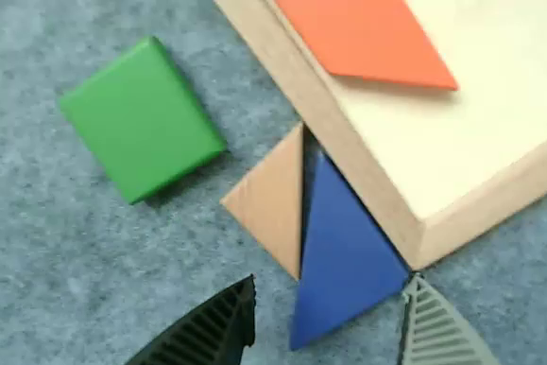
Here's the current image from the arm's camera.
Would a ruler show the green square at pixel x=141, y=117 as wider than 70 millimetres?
No
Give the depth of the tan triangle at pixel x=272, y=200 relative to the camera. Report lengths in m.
About 0.126 metres
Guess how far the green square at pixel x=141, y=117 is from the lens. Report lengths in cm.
About 12.1 centimetres
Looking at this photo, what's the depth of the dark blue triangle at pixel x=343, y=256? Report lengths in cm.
About 12.9 centimetres
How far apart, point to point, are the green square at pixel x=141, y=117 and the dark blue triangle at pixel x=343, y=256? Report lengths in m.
About 0.071 metres
